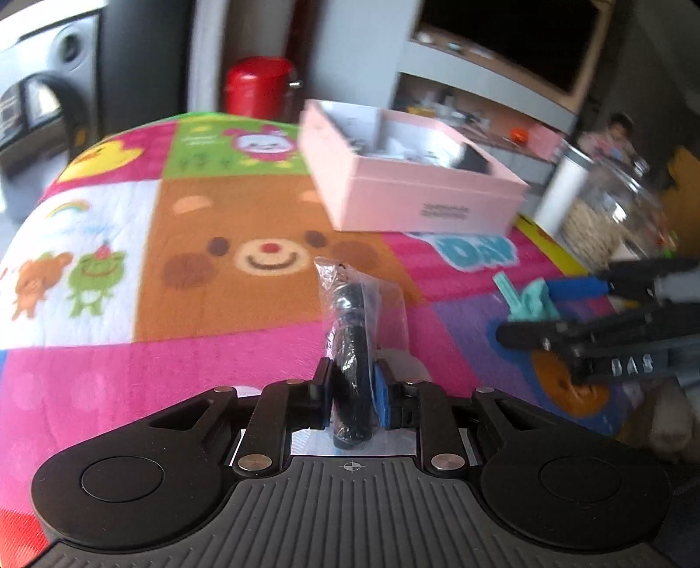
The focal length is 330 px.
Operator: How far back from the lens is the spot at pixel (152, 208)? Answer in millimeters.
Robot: 246 millimeters
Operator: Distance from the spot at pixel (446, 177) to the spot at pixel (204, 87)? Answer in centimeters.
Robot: 109.6 centimeters
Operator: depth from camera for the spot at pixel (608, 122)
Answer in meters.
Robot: 2.196 meters
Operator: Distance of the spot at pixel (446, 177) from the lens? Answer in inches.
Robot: 10.3 inches
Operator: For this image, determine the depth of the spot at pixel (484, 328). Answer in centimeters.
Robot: 22.3 centimeters
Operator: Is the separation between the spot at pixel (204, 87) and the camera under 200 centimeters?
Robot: yes
